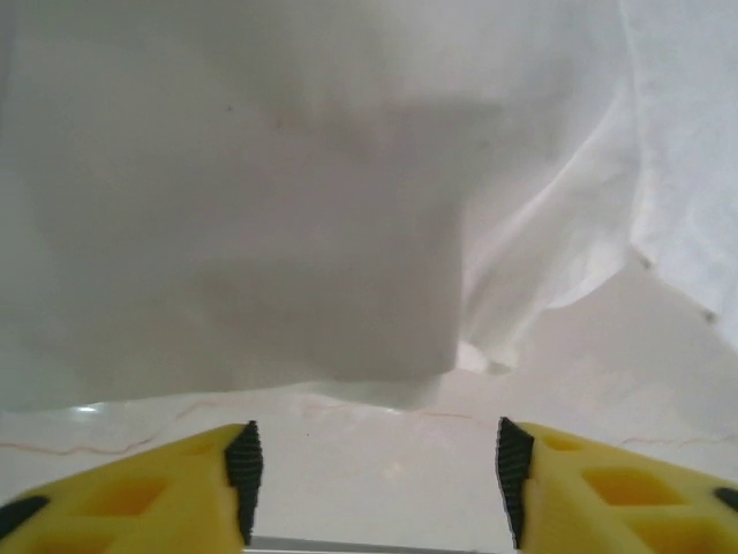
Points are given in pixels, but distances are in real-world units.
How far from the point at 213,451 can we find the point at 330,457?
7.2cm

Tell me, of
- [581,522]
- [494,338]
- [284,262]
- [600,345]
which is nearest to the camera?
[581,522]

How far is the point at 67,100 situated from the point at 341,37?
0.201 feet

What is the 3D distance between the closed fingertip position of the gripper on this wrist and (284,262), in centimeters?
5.2

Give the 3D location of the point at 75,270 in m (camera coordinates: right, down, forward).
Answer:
(-0.066, -0.001, 0.101)

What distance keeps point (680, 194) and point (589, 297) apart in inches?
2.11

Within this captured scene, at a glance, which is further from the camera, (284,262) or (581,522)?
(284,262)

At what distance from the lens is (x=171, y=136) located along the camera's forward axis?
0.100m

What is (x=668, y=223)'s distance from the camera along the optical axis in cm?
17.3

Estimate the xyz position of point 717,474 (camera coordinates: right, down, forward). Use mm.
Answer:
(193, 110, 248)

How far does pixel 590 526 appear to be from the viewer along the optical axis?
6.0 centimetres

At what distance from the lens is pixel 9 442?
0.105 meters

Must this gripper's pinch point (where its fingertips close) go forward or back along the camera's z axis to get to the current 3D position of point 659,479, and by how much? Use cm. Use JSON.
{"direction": "back", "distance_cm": 2.5}

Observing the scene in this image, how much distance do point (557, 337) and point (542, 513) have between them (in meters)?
0.101

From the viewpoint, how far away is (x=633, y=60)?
144 millimetres

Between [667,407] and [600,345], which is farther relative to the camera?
[667,407]

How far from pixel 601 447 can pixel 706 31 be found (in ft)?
0.510

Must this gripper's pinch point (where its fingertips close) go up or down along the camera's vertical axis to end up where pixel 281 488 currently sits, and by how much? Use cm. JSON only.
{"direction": "down", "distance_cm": 3.1}

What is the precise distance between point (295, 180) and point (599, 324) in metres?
0.130

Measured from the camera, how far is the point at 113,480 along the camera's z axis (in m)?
0.071

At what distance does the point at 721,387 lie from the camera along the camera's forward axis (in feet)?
0.734

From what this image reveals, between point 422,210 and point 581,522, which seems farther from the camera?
point 422,210

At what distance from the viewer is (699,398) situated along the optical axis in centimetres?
21.9

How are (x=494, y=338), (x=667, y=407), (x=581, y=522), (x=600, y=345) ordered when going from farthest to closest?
1. (x=667, y=407)
2. (x=600, y=345)
3. (x=494, y=338)
4. (x=581, y=522)

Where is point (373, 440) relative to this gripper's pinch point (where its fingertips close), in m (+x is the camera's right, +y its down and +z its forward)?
(0.000, 0.018, 0.054)

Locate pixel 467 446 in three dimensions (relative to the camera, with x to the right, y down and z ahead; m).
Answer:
(0.036, 0.062, 0.165)

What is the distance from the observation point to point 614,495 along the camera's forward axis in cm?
6.9
